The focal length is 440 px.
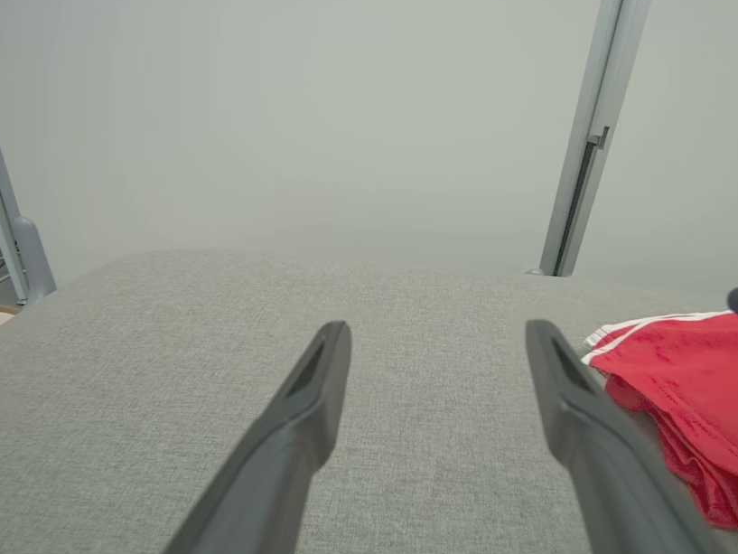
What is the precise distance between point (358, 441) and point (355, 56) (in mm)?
639

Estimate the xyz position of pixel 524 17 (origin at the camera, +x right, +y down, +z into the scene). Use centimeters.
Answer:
(23.1, -39.0, 65.0)

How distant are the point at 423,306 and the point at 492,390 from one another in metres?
0.126

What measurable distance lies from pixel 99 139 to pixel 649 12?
0.912 metres

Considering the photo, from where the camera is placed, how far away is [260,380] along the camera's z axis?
0.997ft

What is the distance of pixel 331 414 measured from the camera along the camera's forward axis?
0.084m

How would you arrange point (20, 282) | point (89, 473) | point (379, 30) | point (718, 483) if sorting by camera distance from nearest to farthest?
point (718, 483) < point (89, 473) < point (379, 30) < point (20, 282)

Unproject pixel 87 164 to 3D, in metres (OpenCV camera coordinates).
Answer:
(-0.491, -0.198, 0.877)

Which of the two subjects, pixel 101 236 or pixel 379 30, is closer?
pixel 379 30

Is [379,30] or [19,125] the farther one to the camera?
[19,125]

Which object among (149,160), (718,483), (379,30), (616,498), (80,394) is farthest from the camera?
(149,160)

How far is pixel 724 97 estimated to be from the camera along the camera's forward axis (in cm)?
62.0

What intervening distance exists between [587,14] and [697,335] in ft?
1.913

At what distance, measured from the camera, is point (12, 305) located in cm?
113.1

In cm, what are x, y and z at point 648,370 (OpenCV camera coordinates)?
(17.2, 5.7, 24.8)

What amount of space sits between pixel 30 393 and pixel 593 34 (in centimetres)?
78.0

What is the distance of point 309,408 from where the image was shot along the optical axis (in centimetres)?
7.8

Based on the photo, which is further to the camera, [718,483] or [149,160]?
[149,160]

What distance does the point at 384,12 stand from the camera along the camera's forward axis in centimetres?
68.5

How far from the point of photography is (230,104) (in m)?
0.786

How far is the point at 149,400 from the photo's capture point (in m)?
0.291

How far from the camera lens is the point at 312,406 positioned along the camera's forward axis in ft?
0.259

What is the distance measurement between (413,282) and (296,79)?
46.6cm
